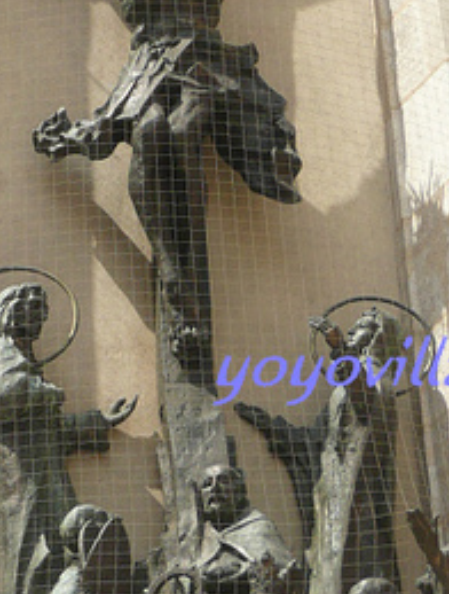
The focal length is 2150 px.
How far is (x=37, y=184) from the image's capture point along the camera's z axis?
24.3 feet

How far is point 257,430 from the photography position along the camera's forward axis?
703 centimetres

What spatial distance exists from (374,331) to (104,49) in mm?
1549

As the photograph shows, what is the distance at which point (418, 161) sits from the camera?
7427mm

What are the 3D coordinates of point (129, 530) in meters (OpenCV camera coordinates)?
(-0.30, 0.74, 6.81)

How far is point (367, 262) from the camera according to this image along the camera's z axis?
7.44m

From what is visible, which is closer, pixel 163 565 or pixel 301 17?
pixel 163 565

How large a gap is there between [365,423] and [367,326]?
1.13 feet

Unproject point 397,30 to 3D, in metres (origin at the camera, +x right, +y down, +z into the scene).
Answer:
(0.61, -0.94, 7.72)

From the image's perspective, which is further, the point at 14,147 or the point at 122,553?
the point at 14,147

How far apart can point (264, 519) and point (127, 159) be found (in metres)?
1.59

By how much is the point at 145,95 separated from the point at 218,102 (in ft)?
0.88

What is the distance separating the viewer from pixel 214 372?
7.05 metres

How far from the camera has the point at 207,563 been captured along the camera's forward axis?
6.41m

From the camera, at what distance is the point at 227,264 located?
7.34 m

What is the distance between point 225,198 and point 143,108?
1.55ft

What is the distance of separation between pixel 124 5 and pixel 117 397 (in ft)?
4.50

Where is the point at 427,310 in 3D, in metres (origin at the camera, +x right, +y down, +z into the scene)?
(0.67, 0.05, 7.18)

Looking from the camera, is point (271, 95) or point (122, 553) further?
point (271, 95)

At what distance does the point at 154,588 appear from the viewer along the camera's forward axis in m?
6.41

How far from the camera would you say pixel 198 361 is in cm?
701
